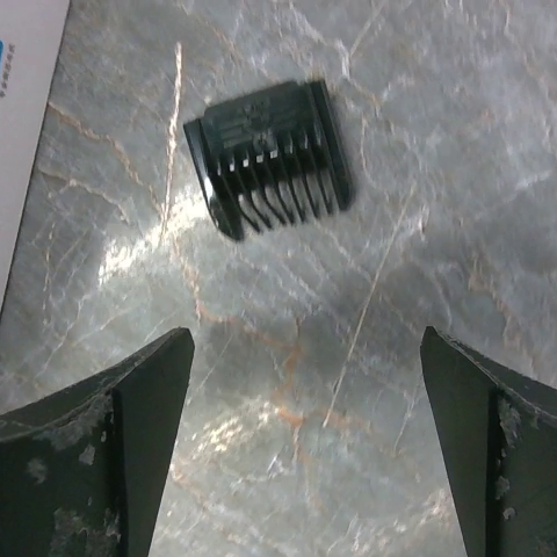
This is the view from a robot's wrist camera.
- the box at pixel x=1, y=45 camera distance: 5.3 inches
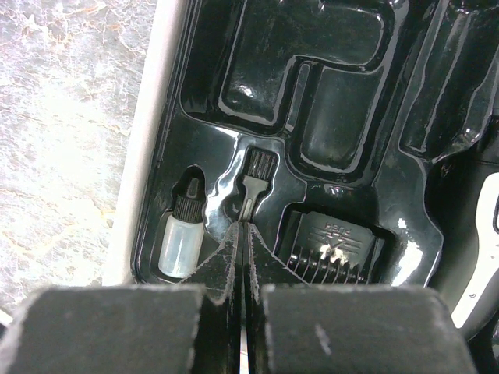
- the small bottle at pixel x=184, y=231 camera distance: 6.2 inches
